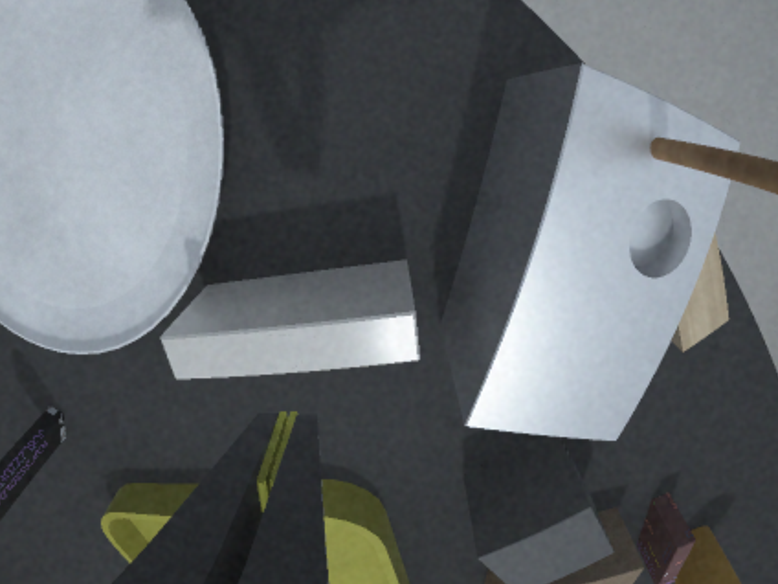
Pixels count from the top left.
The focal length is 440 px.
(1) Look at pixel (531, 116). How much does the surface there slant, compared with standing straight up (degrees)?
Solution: approximately 0°
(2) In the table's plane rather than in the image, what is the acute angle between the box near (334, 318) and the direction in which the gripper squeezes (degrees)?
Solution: approximately 8°
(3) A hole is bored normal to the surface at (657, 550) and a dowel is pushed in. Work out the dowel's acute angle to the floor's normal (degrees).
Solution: approximately 90°
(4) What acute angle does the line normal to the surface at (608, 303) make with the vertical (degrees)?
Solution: approximately 0°
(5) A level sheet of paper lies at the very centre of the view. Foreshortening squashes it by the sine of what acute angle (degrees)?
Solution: approximately 67°
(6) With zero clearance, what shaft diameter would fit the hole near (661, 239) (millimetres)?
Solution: approximately 20 mm
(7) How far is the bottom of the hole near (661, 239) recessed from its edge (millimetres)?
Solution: approximately 9 mm
